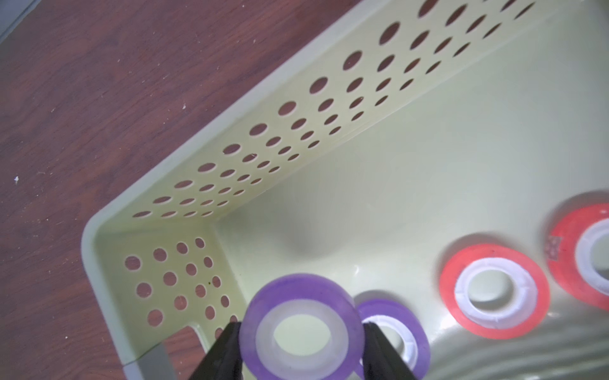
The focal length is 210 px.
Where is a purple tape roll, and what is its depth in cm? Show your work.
Pixel: (301, 293)
Edge pixels: (240, 326), (362, 326)
Size in the image = 362 - 240 = 122 px
Physical size ~ 4.6 cm
Distance = focal length * physical size / size in the image = 210 * 4.6 / 122 = 7.9 cm
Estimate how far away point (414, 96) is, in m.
0.14
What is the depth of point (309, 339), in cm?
16.1
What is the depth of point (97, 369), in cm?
22.0
